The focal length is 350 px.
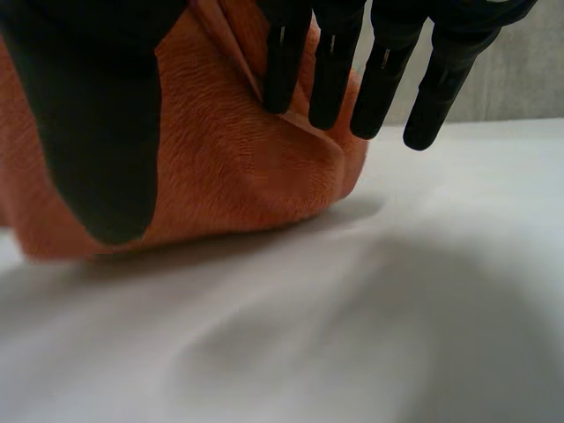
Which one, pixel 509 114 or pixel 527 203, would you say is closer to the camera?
pixel 527 203

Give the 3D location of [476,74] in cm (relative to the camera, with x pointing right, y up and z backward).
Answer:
(30.4, 20.7, -53.0)

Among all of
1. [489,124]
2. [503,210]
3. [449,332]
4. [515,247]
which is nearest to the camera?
[449,332]

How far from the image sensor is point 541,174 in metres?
0.271

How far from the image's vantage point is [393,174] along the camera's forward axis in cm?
32.4

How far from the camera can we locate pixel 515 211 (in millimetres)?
212

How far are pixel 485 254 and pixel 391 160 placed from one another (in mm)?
217

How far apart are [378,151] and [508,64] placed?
263mm

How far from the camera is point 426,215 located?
0.227 m

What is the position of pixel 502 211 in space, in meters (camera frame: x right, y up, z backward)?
(0.140, -0.002, -0.215)

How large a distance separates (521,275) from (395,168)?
203mm

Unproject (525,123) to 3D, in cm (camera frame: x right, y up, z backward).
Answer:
(34.3, 11.8, -47.8)

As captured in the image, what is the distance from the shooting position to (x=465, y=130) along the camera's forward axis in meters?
0.487

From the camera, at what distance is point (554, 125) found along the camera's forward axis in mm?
437

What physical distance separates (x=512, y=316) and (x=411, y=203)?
0.127 meters

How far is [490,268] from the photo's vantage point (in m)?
0.162

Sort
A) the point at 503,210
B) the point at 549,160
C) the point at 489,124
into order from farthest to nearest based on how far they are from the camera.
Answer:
the point at 489,124 → the point at 549,160 → the point at 503,210

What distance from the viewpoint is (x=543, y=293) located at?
140 millimetres

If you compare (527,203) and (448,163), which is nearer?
(527,203)

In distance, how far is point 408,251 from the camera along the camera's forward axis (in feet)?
0.620

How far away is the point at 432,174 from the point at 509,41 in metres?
0.334

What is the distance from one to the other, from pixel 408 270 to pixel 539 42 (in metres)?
0.492

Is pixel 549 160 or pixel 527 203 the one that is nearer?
pixel 527 203
